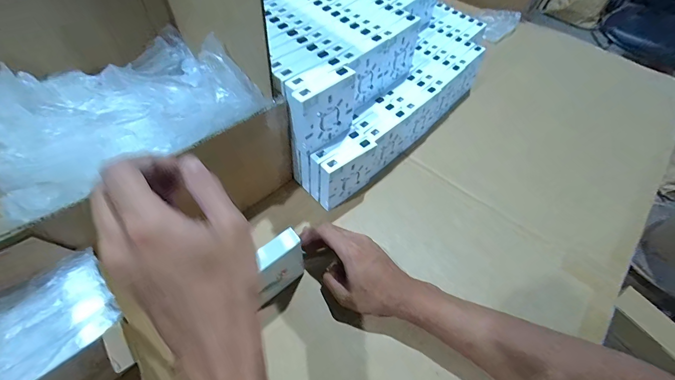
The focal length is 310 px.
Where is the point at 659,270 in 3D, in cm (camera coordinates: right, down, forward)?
(93.2, 23.4, 91.0)

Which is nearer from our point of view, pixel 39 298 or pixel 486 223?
pixel 39 298

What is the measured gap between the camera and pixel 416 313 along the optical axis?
1.097ft

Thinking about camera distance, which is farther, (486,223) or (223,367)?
(486,223)

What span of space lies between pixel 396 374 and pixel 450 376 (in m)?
0.057

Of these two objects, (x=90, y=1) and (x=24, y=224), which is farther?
(x=90, y=1)

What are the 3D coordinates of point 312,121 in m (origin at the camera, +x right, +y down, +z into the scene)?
(-0.030, -0.082, 0.377)

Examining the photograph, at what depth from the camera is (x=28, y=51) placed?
0.412 metres

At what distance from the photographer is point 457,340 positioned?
320 millimetres

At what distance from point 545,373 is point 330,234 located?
0.241 metres

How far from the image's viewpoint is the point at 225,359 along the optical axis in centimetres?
17.6

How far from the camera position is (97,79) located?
0.421 m

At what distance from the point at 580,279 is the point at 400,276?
0.822 ft

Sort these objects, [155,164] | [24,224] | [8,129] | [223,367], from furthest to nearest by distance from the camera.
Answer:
[8,129] > [24,224] > [155,164] > [223,367]

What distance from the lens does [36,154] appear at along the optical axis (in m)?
0.304

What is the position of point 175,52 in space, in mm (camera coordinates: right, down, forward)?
(-271, -230, 526)

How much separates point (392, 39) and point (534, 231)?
0.341 meters

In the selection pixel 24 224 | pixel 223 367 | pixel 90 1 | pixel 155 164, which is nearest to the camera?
pixel 223 367

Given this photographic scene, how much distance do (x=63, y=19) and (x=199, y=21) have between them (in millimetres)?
174

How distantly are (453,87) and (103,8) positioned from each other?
0.562 metres

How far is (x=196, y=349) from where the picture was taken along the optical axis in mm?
178

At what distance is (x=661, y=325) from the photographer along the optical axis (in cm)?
80.1

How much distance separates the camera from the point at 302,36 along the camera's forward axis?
16.49 inches
